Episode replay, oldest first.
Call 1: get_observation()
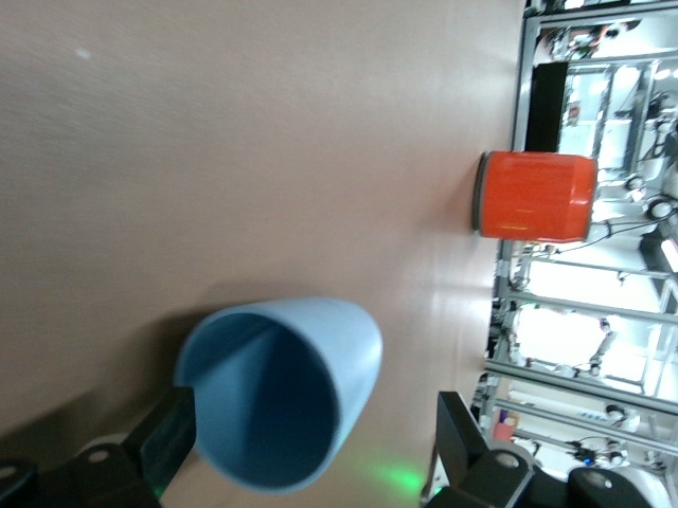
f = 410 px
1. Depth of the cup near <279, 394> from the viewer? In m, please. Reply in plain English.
The depth is 0.219 metres.
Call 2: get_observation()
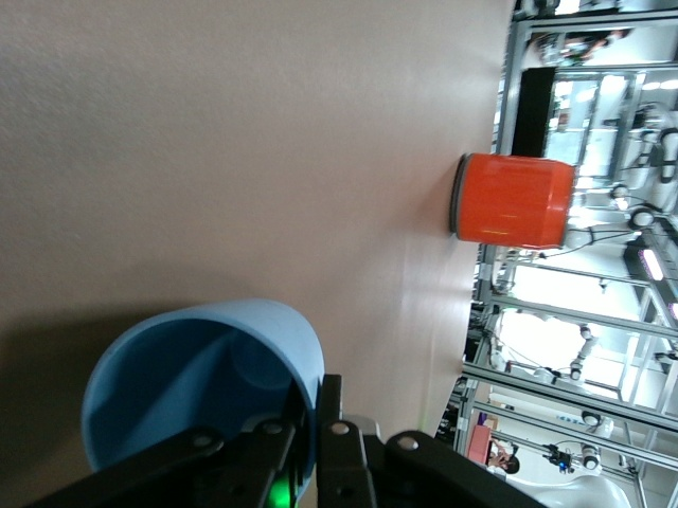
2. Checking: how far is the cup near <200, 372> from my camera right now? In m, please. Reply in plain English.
The depth is 0.205 metres.
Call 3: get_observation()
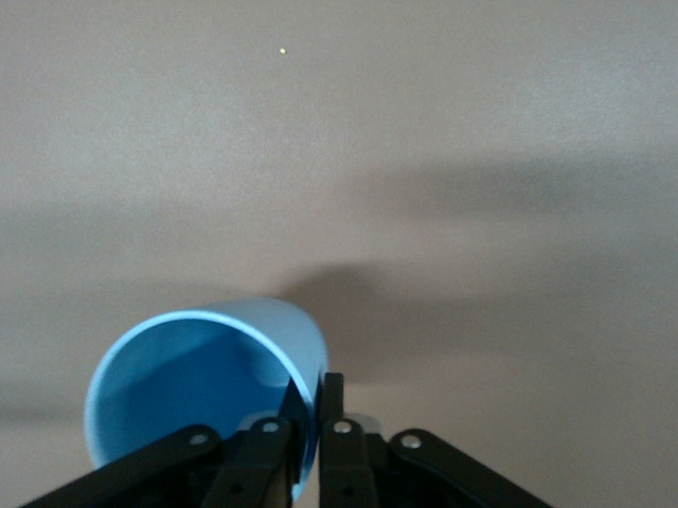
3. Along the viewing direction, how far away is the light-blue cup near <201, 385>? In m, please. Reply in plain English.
0.199 metres.
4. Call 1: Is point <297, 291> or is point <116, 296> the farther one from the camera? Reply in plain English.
I think point <297, 291>.
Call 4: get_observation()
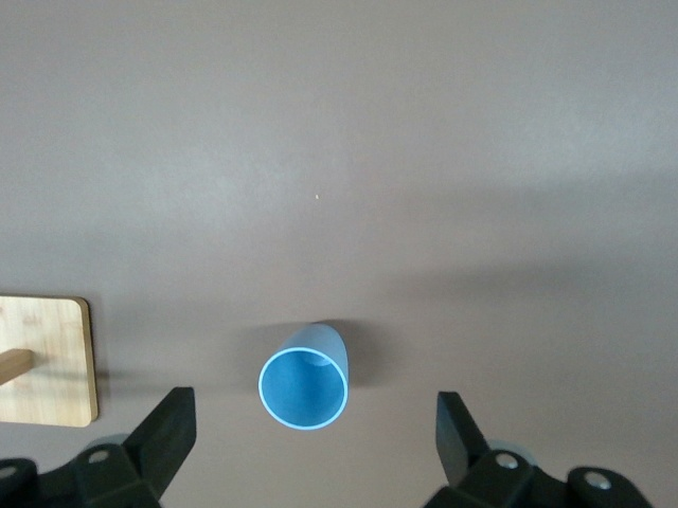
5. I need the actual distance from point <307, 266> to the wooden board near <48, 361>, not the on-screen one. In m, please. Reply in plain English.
Roughly 0.334 metres in a straight line.
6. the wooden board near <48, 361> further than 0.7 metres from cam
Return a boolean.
false
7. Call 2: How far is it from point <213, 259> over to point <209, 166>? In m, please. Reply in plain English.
About 0.050 metres apart.
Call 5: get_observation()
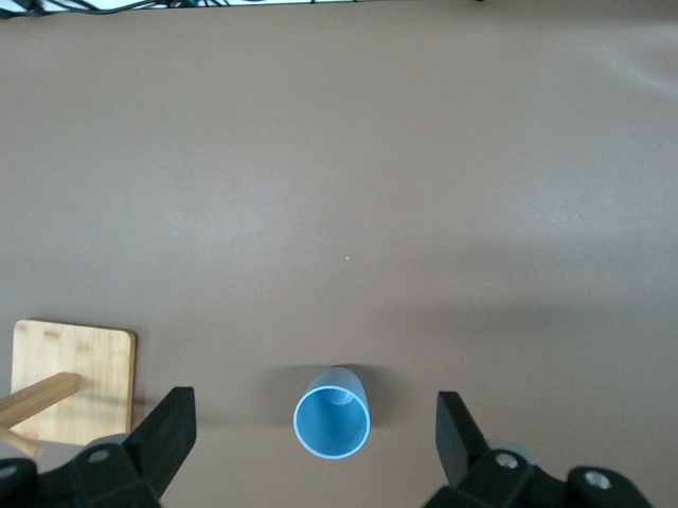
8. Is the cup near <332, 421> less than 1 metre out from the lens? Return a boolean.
true
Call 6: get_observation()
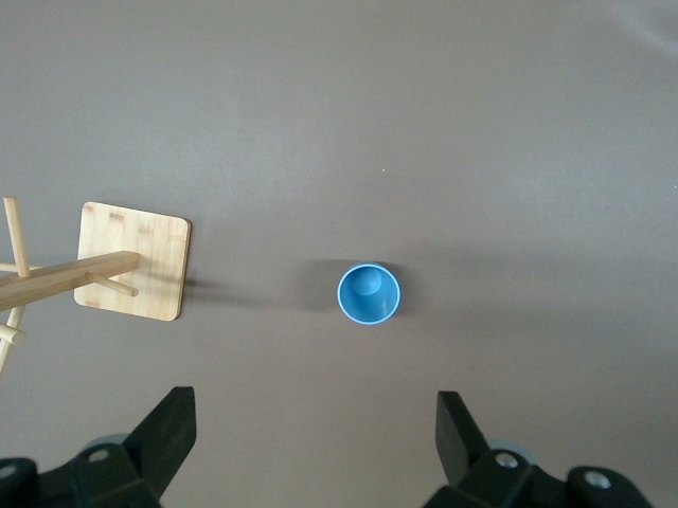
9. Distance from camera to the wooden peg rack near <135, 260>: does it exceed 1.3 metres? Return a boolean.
false
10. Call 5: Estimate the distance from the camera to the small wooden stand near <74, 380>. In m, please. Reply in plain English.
The small wooden stand near <74, 380> sits about 0.531 metres away.
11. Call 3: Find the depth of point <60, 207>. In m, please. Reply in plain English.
Somewhere near 0.244 metres.
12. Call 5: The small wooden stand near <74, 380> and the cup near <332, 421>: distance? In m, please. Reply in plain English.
Somewhere around 0.341 metres.
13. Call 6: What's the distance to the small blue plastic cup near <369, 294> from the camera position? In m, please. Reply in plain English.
It's 0.624 metres away.
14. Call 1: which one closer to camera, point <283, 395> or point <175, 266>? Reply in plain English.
Point <175, 266>, I think.
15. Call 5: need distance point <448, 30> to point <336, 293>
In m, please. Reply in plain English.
About 0.353 metres, straight-line.
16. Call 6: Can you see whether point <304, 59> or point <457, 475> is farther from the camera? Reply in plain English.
Probably point <304, 59>.
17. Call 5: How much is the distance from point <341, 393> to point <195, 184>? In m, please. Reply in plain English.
It's about 0.327 metres.
